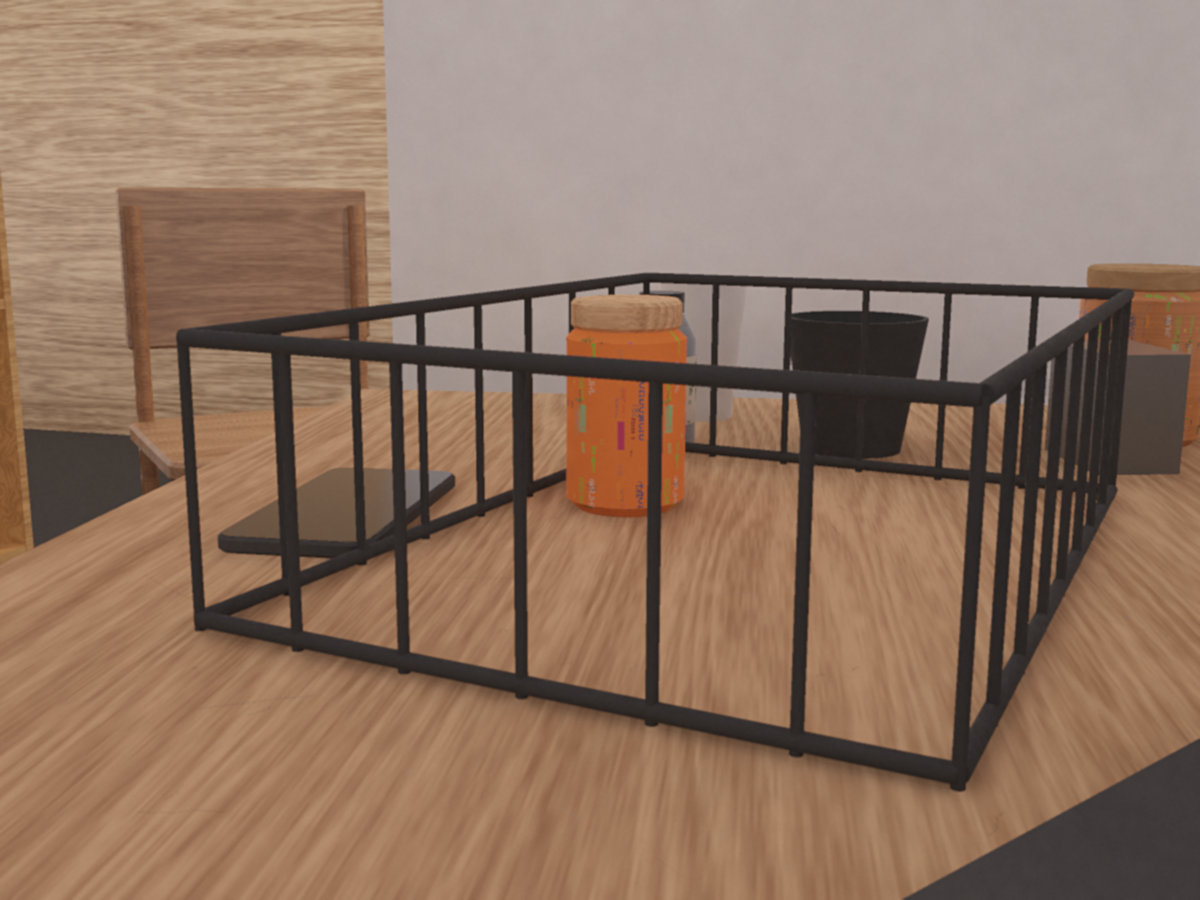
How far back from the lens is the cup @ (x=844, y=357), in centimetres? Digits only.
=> 78.3
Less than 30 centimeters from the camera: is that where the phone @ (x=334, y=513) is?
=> No.
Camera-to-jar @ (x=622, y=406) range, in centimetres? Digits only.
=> 63.8
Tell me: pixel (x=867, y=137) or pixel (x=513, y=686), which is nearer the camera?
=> pixel (x=513, y=686)
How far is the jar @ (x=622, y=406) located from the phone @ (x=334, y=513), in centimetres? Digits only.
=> 15.2
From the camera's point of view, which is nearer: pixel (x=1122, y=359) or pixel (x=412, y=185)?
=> pixel (x=1122, y=359)
